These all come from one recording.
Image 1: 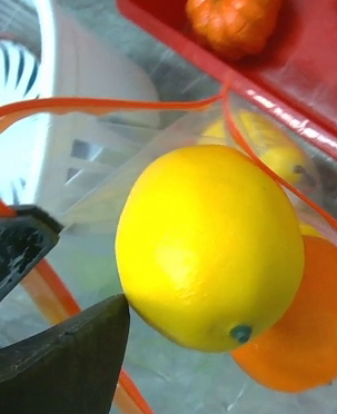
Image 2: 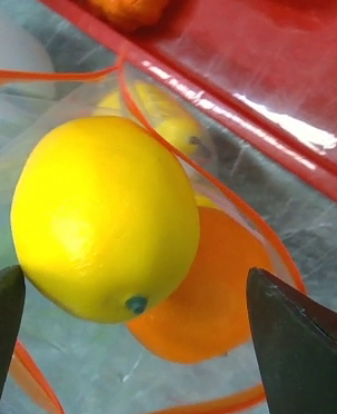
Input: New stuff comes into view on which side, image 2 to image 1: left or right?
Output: Left
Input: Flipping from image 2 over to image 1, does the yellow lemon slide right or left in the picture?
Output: Right
